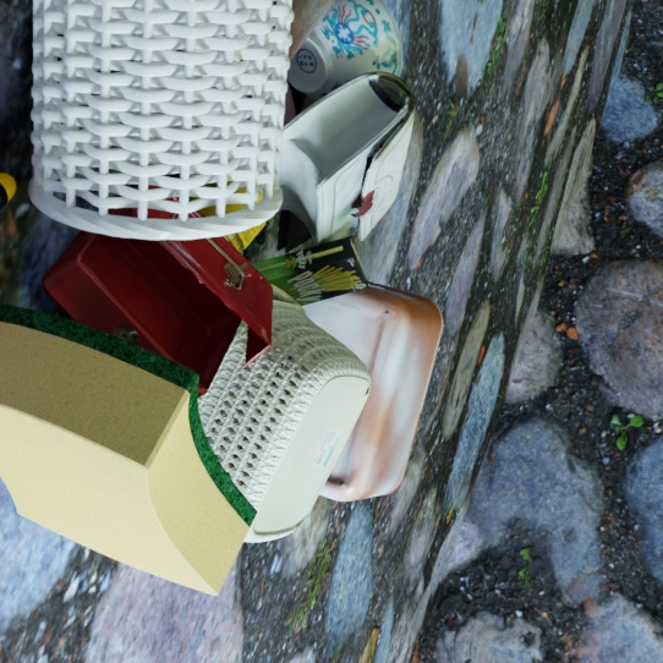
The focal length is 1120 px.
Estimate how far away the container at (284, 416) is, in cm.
113.8
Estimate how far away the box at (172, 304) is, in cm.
91.1
